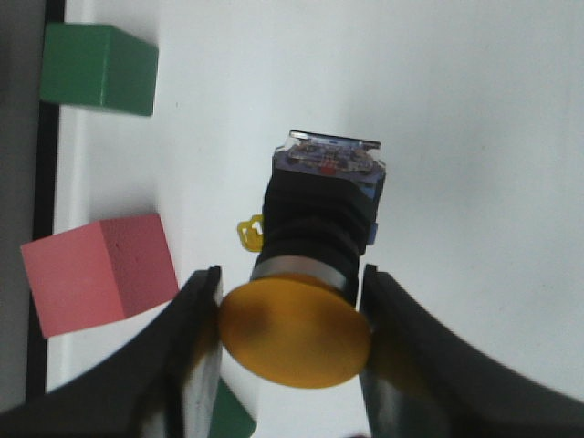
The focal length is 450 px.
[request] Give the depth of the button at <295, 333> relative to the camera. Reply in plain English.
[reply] The range from the camera to the button at <295, 333> is 101 mm.
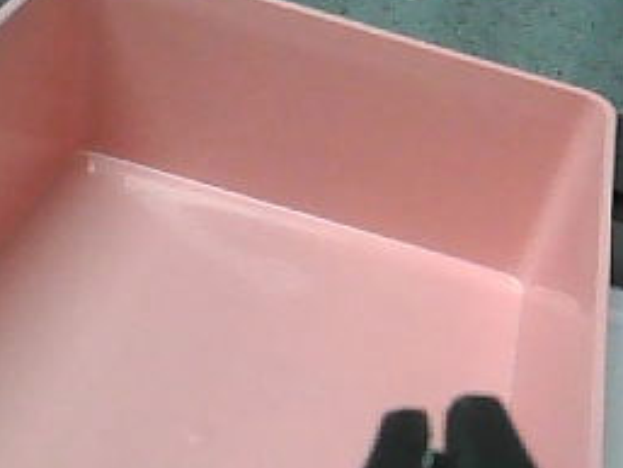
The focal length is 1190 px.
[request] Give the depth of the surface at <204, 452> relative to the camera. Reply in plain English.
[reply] The range from the camera to the surface at <204, 452> is 435 mm.
